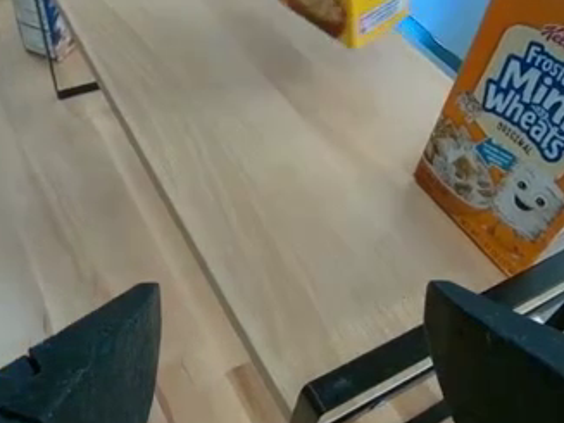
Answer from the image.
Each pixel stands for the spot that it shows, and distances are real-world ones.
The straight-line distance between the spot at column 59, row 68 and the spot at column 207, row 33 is 255 millimetres.
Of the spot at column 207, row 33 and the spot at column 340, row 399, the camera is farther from the spot at column 207, row 33.
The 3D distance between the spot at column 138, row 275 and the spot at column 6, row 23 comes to 360 millimetres.
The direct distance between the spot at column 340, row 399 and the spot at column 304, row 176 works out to 131 millimetres.
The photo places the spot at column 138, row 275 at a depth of 405 millimetres.
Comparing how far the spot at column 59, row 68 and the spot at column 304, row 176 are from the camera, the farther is the spot at column 59, row 68.
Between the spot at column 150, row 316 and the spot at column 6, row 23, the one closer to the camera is the spot at column 150, row 316.
